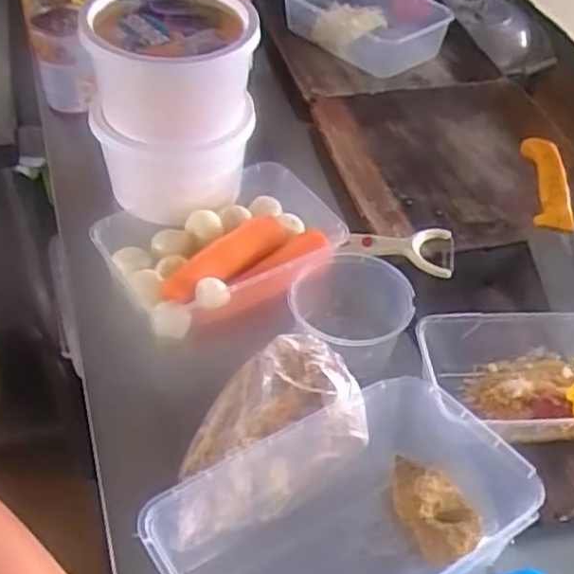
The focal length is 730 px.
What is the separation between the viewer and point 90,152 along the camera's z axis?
35.41 inches

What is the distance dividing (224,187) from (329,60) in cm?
37.6

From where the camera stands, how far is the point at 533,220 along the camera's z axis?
81.9 centimetres

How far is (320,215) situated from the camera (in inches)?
30.56

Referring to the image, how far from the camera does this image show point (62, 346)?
3.775 feet

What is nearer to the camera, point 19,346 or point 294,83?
point 294,83

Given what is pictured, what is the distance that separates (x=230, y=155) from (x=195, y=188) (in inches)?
1.95

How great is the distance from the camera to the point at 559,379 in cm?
67.2

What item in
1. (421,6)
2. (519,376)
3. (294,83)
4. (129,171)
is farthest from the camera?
(421,6)

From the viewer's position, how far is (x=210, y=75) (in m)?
0.681

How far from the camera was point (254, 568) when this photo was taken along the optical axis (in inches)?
21.36

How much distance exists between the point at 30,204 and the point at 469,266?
2.783 ft

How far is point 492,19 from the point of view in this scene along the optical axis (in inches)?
80.66

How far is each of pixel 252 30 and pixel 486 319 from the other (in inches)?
13.94

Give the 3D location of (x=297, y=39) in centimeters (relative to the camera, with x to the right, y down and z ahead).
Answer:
(1.6, -36.5, 110.5)

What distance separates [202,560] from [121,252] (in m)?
0.328

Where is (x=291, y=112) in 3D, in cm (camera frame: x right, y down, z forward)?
(0.6, -23.1, 98.7)

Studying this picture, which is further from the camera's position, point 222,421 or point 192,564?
point 222,421

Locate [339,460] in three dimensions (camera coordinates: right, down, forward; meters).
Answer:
(0.043, 0.142, 0.595)

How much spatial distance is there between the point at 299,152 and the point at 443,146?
188 millimetres

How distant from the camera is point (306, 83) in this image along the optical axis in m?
1.008

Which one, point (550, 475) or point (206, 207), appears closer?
point (550, 475)

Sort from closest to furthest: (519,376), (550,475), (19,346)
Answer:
1. (550,475)
2. (519,376)
3. (19,346)
